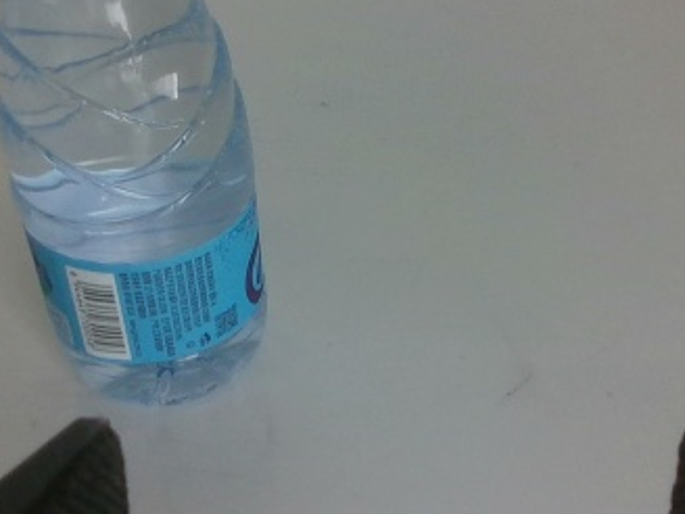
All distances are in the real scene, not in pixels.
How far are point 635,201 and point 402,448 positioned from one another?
157mm

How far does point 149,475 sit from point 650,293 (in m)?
0.178

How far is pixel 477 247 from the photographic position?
34.7 centimetres

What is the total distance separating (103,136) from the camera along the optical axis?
0.743 feet

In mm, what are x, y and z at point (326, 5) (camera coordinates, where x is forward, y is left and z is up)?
(510, 9, 137)

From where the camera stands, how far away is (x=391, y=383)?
0.964 ft

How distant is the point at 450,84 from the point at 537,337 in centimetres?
17.1

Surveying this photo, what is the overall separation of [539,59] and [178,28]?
0.277 m

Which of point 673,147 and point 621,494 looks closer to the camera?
point 621,494

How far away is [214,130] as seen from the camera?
24.0cm

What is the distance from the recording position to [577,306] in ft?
1.057

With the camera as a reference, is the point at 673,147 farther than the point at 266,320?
Yes

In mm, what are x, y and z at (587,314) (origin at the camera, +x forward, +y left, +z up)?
(318, -82, -19)

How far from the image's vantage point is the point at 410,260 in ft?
1.121

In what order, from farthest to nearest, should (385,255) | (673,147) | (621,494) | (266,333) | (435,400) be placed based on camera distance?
1. (673,147)
2. (385,255)
3. (266,333)
4. (435,400)
5. (621,494)

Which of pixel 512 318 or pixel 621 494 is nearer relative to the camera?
pixel 621 494

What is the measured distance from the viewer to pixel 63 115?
0.224m

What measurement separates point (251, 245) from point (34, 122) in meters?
0.071

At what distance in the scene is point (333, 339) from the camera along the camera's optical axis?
0.309 m

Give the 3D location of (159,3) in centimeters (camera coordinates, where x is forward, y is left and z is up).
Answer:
(21.8, 4.2, 5.9)

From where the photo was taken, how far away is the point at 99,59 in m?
0.217

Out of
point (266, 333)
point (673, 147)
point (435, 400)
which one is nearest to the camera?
point (435, 400)
